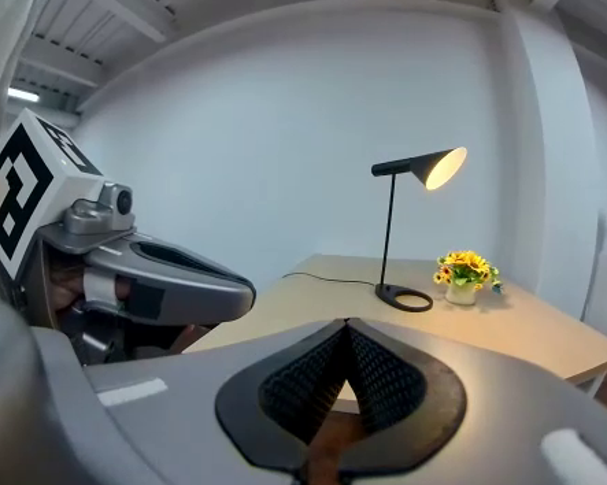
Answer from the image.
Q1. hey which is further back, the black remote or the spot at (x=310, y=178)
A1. no black remote in view

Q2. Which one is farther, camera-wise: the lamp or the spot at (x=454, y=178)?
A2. spot at (x=454, y=178)

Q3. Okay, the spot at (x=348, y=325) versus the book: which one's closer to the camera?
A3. no book in this image

